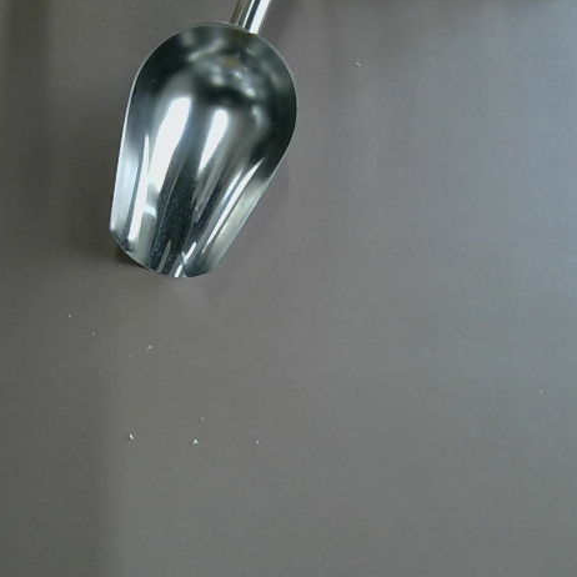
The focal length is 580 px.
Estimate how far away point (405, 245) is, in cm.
37.0
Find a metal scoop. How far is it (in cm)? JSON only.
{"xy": [212, 105], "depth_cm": 34.3}
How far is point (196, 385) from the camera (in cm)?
35.8
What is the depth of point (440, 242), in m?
0.371
